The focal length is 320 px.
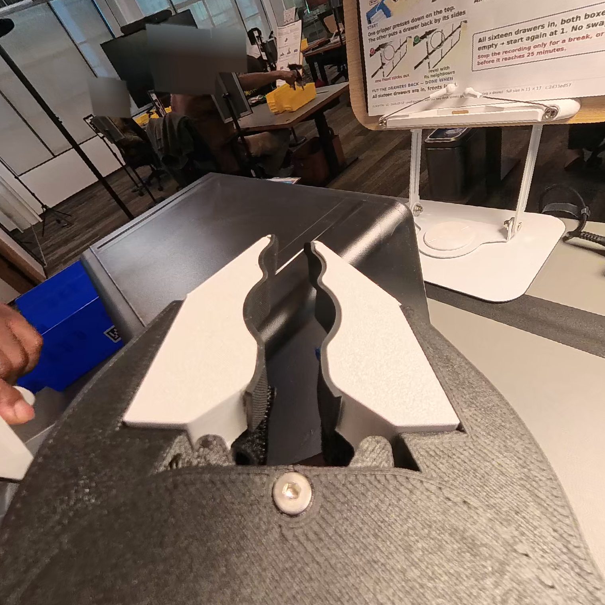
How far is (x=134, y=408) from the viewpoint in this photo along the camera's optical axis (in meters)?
0.07

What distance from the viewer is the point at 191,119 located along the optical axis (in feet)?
6.31

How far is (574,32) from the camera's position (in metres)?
0.26

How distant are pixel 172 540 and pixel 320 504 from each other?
22mm

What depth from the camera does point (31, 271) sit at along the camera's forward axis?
2.46 metres

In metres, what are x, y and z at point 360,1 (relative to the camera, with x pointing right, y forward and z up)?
(0.071, 0.364, 0.374)

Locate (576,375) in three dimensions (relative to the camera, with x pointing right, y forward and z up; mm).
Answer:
(233, 291, -60)

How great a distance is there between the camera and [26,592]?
0.04m

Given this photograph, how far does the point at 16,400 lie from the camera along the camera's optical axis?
21.6cm

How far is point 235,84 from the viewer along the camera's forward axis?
6.084 ft

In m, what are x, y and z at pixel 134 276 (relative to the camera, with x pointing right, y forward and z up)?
(-0.119, 0.221, 0.020)

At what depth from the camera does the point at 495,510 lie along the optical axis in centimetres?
5.7

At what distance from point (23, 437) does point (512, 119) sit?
2.420 ft

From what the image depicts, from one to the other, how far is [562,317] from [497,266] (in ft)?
0.29

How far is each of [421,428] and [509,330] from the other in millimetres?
327

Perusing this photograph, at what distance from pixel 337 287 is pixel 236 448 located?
9.9 cm

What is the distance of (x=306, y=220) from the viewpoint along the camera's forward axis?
19.6 cm

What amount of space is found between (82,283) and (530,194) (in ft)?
6.73
